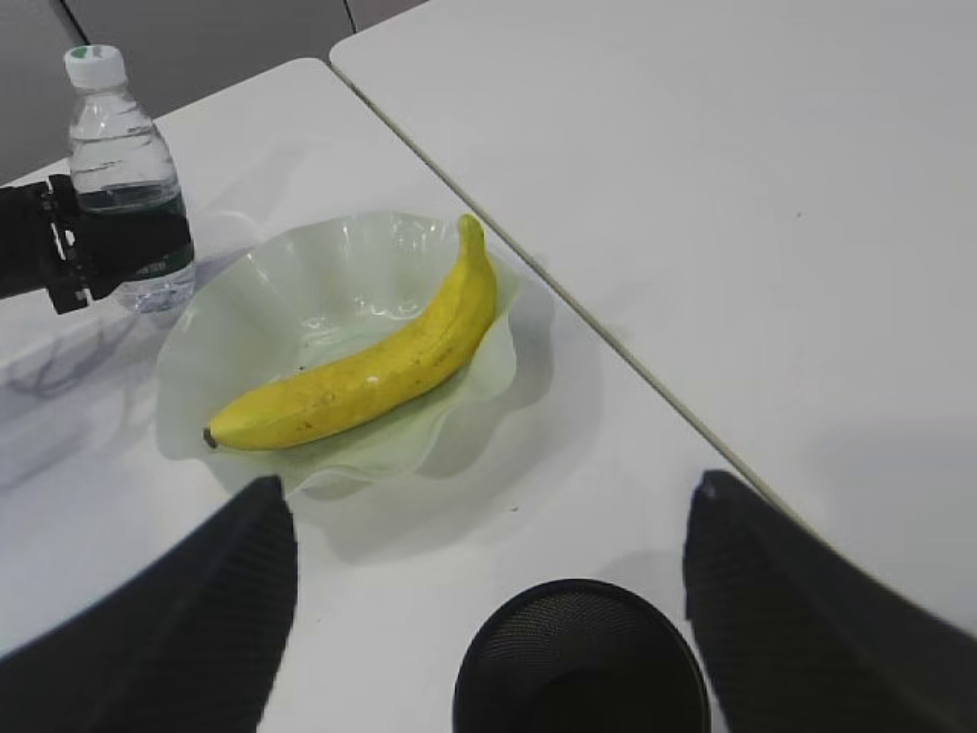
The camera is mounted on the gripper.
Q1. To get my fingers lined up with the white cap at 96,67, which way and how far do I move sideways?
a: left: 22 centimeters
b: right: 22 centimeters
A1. a

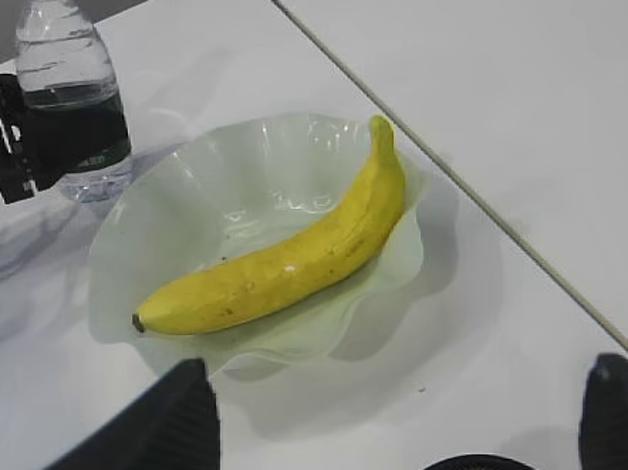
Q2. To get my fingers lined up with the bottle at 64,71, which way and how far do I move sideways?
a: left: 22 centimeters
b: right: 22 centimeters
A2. a

